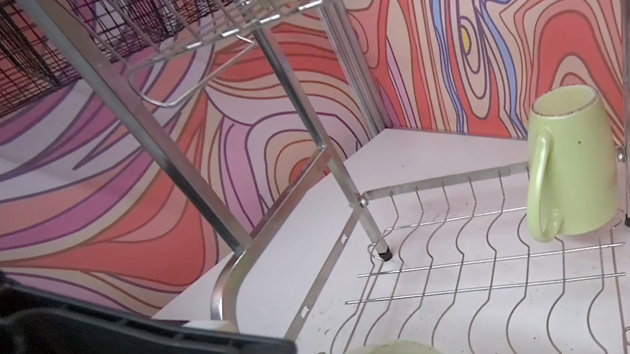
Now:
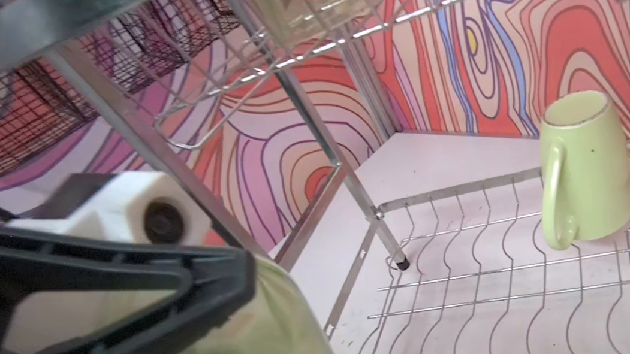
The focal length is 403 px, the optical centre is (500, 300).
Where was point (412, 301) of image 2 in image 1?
[392, 288]
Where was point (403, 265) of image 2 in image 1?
[386, 255]
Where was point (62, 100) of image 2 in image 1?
[36, 64]
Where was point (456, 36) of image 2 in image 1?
[450, 34]
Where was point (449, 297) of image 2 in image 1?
[430, 286]
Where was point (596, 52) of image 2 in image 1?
[587, 57]
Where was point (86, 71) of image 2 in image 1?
[56, 14]
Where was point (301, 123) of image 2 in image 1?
[289, 110]
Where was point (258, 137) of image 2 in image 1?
[243, 122]
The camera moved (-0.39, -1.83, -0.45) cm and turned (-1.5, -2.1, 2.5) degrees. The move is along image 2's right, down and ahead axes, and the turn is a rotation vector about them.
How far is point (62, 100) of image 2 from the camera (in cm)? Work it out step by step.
Same point in image 1: (36, 64)
Lens distortion: small, but non-square pixels can throw off triangulation
Depth ≈ 45.6 cm
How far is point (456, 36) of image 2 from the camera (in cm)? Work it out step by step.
Same point in image 1: (450, 34)
Lens distortion: small, but non-square pixels can throw off triangulation
Depth ≈ 64.2 cm
